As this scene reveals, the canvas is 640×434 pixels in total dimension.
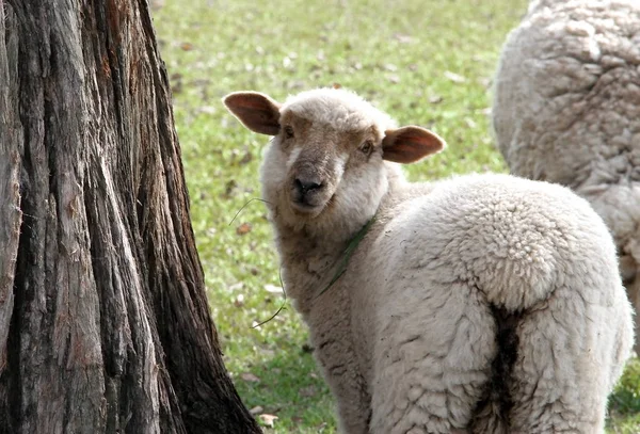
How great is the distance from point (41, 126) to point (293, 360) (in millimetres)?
6425

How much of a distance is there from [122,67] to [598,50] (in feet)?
18.3

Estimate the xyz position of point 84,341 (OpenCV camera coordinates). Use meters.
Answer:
(-0.93, 0.49, 7.66)

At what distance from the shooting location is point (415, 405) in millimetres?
7957

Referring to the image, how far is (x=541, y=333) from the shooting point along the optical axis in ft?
25.5

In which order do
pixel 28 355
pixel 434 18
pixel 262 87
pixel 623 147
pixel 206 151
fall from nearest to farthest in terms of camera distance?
pixel 28 355, pixel 623 147, pixel 206 151, pixel 262 87, pixel 434 18

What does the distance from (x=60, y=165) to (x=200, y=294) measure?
89.5 inches

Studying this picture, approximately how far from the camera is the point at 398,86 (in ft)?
86.2

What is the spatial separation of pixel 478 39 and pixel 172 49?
5.34 meters

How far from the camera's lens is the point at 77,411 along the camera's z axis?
7.68 meters

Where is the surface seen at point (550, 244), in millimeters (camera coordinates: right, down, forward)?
(958, 115, 8008)

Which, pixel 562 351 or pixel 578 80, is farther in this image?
pixel 578 80

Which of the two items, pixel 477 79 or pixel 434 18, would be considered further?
pixel 434 18

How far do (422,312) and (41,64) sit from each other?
6.24 ft

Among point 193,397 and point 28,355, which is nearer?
point 28,355

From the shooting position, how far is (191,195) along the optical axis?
62.3 feet

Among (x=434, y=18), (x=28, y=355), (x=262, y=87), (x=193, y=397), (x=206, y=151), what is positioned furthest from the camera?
(x=434, y=18)

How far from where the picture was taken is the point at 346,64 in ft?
93.0

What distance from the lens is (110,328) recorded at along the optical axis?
25.8 ft

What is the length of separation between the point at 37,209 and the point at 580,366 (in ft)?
7.43

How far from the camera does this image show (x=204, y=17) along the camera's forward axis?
3303cm

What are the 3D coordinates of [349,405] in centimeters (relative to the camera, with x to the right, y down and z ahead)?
(15, 96, 981)

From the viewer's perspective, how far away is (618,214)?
12.1 meters
